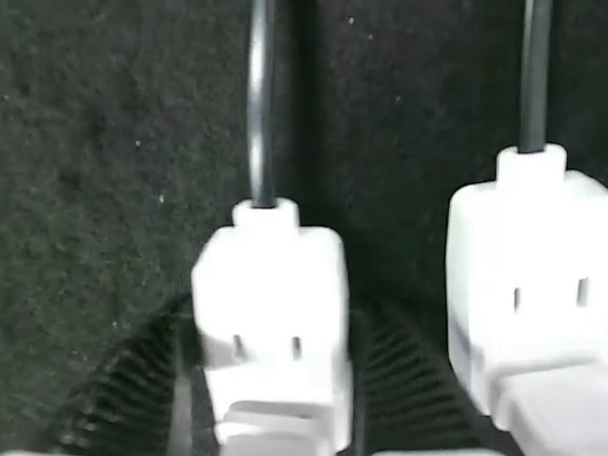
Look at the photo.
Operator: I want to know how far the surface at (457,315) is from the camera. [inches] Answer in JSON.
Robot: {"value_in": 4.6}
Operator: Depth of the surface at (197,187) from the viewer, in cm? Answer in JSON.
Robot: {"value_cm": 11.2}
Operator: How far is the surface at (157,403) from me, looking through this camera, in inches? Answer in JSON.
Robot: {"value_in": 3.6}
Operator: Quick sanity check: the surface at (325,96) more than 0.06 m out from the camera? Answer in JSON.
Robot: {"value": true}
